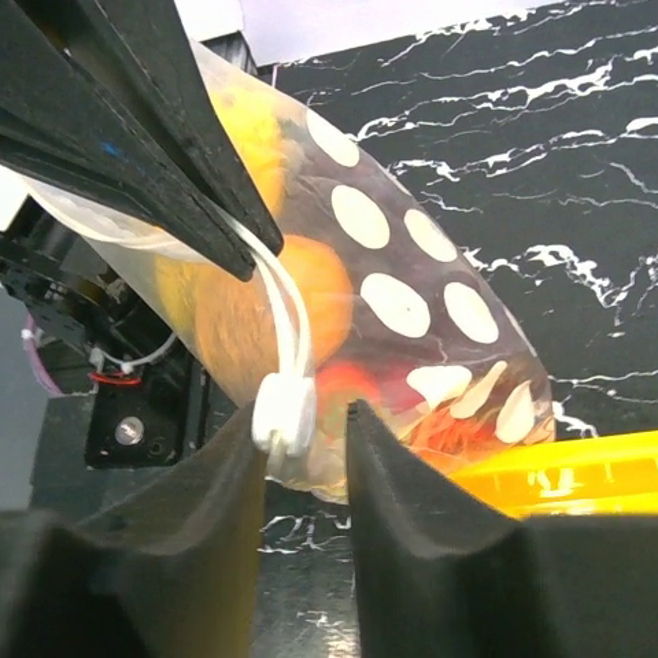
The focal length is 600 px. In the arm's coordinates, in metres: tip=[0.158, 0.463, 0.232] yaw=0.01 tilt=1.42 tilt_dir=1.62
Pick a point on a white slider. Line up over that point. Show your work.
White slider: pixel (285, 411)
Where the gripper would land: (394, 557)
Gap right in the image ≈ 0.009 m, ignoring height (the point only appears left of the landing spot because of the viewpoint)
Gap up in the image ≈ -0.012 m, ignoring height (the point only appears above the landing spot because of the viewpoint)
Image right, in the arm's axes = (cos(yaw), sin(yaw)) = (cos(0.01), sin(0.01)) = (1.000, 0.010)
Image up, in the arm's axes = (-sin(yaw), cos(yaw)) = (-0.010, 1.000)
Move = gap right × image right + gap up × image up = 0.009 × (1.000, 0.010) + (-0.012) × (-0.010, 1.000) = (0.009, -0.012) m
Goal = tip + move = (0.158, 0.463) + (0.009, -0.012) = (0.167, 0.451) m
Distance to move = √(0.009² + (-0.012)²) = 0.015 m
Lined up already (within 0.02 m)? 0.015 < 0.02, so yes
